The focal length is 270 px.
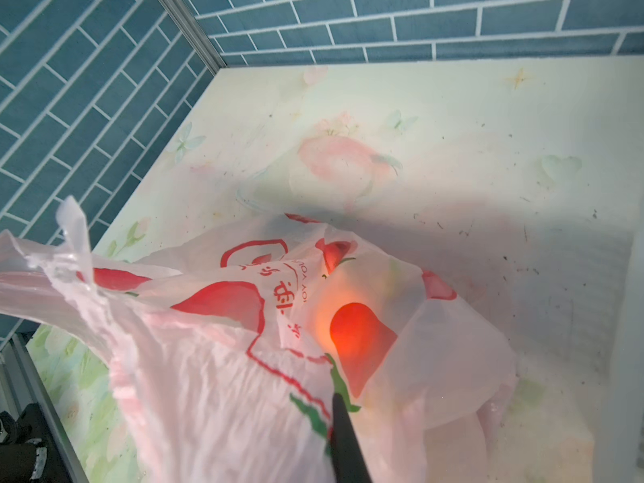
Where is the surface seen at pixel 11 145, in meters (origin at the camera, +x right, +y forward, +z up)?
(-0.559, 0.489, 0.161)

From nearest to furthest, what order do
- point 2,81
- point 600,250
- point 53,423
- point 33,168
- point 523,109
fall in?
point 600,250, point 523,109, point 53,423, point 2,81, point 33,168

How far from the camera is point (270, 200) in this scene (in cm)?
43.9

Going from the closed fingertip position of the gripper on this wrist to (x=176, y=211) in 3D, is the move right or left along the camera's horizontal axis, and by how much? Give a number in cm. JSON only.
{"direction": "left", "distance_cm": 28.3}

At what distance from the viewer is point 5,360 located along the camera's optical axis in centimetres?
51.4

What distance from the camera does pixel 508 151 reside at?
32.3cm

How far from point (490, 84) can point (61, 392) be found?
777 millimetres

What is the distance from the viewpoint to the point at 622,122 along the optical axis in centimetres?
29.0

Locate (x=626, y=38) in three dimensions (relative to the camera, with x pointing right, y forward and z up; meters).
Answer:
(0.350, 0.321, 0.219)

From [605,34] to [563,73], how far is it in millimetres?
53

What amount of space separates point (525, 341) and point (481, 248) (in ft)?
0.297

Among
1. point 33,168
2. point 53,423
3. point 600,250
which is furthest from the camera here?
point 33,168

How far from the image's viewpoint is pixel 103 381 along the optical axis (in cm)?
40.2

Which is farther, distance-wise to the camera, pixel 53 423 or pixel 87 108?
pixel 87 108

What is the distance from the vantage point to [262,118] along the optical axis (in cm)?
55.2

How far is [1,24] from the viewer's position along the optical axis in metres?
0.448

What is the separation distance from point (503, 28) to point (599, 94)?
0.482ft

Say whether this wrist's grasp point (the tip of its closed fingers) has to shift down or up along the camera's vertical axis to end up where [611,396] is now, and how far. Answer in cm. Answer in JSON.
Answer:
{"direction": "down", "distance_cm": 5.7}

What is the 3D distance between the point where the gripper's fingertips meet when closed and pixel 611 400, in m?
0.252

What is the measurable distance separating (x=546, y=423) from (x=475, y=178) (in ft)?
0.758

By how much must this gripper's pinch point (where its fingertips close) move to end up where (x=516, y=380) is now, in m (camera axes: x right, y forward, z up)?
(0.165, 0.135, -0.057)

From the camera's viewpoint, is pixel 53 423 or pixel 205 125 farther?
pixel 205 125

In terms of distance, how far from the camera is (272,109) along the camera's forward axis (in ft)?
1.810

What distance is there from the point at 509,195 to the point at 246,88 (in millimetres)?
577

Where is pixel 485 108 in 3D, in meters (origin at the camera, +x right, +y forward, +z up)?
(0.214, 0.361, 0.161)

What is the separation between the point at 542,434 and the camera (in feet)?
0.684

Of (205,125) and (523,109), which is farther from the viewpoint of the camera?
(205,125)
